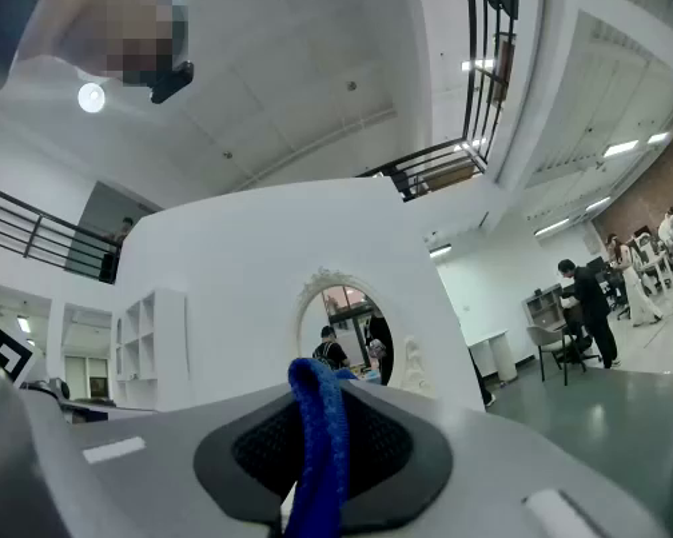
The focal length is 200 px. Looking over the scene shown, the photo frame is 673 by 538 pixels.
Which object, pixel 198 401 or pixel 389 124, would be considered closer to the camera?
pixel 198 401

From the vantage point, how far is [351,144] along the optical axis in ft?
15.418

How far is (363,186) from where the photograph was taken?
1177 millimetres

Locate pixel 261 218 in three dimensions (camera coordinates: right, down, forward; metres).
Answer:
(-0.539, -0.369, 1.381)

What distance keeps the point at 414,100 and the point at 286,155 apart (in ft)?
10.681

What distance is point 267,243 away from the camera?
1278 millimetres

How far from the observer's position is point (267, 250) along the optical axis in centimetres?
126.0

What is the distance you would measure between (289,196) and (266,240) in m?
0.350

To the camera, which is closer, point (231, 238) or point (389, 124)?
point (231, 238)

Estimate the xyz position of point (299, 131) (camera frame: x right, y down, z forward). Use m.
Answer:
(-0.831, -3.239, 4.220)

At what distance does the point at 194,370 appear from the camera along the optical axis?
1194mm

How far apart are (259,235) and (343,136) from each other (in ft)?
14.620

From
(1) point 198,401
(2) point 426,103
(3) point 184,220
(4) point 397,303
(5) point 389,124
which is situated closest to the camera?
(4) point 397,303

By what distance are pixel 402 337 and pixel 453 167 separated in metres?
3.349

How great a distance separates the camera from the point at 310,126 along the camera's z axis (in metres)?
4.151

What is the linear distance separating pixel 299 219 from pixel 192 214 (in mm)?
1383

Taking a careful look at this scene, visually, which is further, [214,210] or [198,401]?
[214,210]

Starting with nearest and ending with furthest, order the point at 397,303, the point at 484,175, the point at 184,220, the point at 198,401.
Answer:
1. the point at 397,303
2. the point at 198,401
3. the point at 184,220
4. the point at 484,175

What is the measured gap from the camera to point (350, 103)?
379.3cm

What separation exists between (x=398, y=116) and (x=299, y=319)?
5.269 m

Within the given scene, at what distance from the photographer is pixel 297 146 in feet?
15.033

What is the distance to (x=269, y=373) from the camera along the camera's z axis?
99.0 centimetres

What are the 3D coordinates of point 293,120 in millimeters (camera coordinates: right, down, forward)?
(-931, -3312, 3907)
